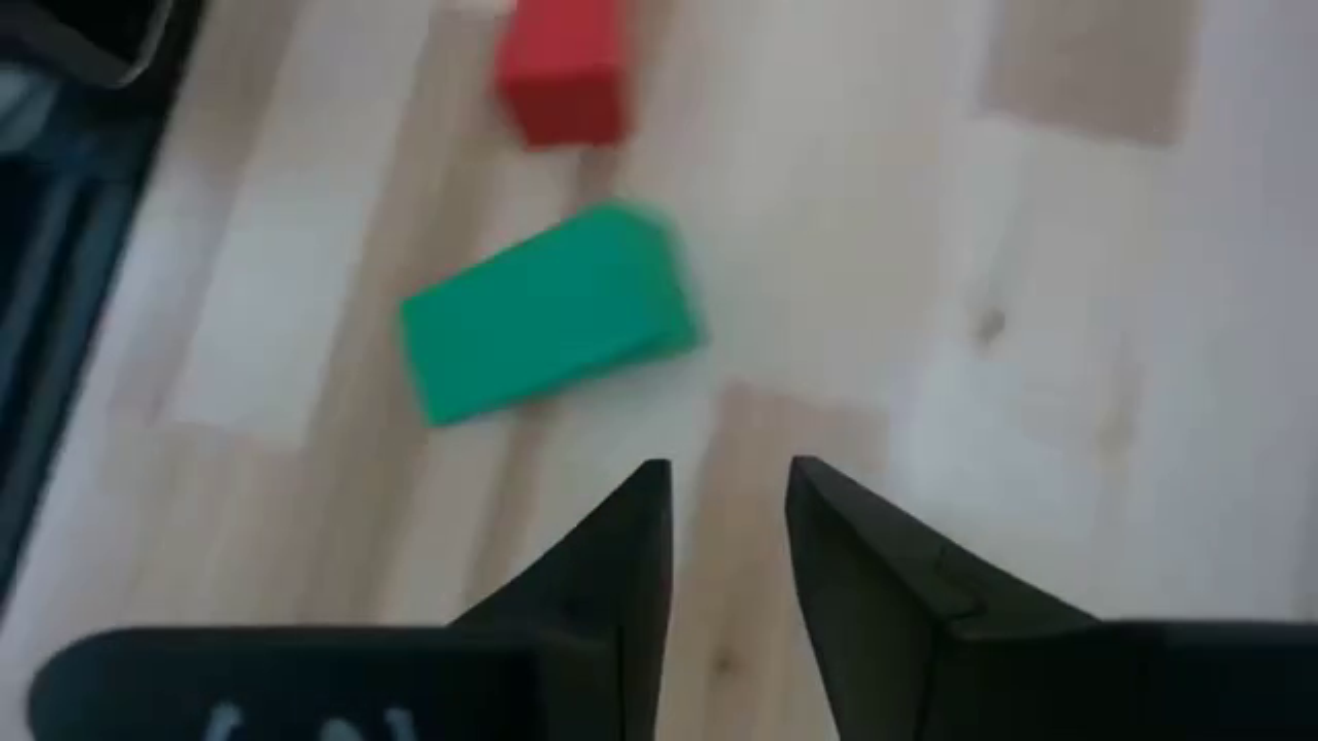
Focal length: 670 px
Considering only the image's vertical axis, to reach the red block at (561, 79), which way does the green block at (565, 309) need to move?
Up
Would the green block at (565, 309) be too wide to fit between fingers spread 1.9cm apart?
Yes
